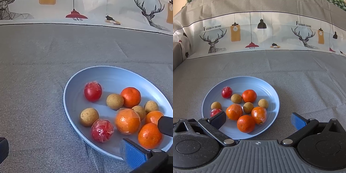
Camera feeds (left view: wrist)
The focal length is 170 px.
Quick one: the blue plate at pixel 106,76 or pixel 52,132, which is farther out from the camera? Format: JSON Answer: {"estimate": "blue plate at pixel 106,76"}
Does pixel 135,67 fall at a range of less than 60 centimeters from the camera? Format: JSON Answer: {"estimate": true}
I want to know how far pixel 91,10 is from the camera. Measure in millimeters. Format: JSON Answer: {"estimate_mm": 617}
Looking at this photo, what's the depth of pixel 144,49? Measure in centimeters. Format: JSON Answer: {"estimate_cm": 50.5}
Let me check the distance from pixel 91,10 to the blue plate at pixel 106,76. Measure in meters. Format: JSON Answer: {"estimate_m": 0.390}
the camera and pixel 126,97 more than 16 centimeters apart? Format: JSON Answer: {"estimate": true}
